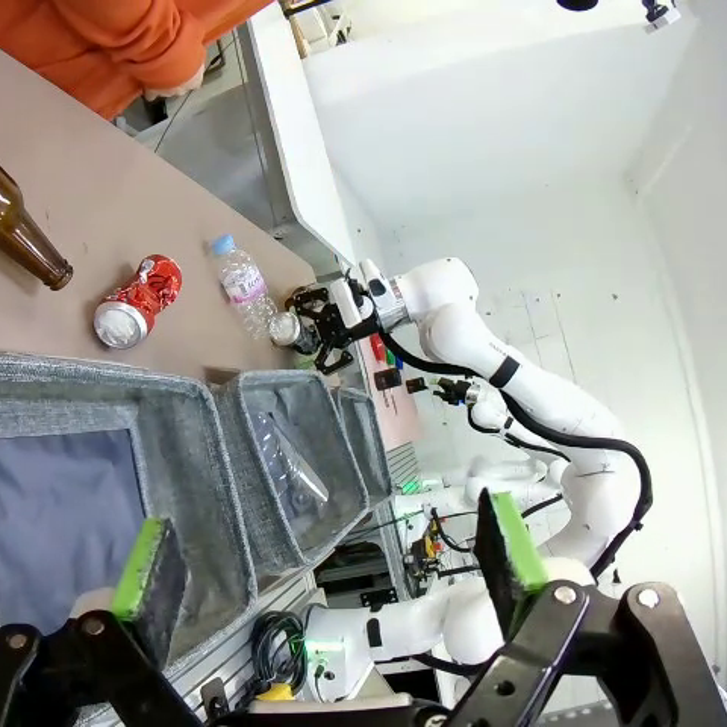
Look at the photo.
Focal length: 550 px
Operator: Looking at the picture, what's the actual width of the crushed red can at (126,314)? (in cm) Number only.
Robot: 4.4
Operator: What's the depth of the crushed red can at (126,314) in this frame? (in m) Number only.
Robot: 0.479
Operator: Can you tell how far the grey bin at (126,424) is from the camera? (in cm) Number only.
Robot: 49.6
